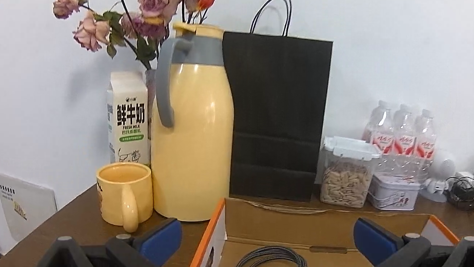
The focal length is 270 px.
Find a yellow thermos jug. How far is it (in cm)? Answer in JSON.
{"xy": [192, 128], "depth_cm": 39.1}
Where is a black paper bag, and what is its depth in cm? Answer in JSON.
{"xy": [277, 113], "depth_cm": 52.9}
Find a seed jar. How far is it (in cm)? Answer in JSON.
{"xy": [346, 175], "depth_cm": 53.5}
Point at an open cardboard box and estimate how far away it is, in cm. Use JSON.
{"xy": [306, 220], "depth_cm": 38.0}
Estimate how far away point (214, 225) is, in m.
0.306
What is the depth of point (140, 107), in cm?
48.3
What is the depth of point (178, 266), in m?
0.316
